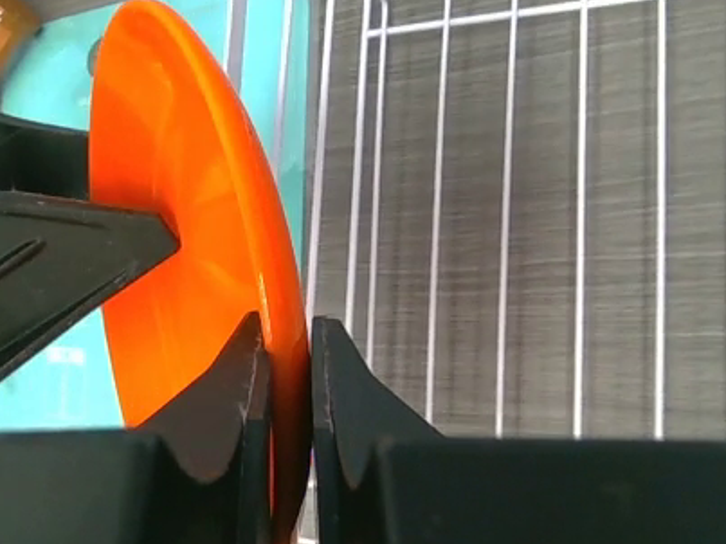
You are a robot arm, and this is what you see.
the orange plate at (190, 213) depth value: 0.191 meters.
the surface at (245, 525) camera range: 0.079 meters.
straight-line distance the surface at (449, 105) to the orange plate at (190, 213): 0.190 meters.
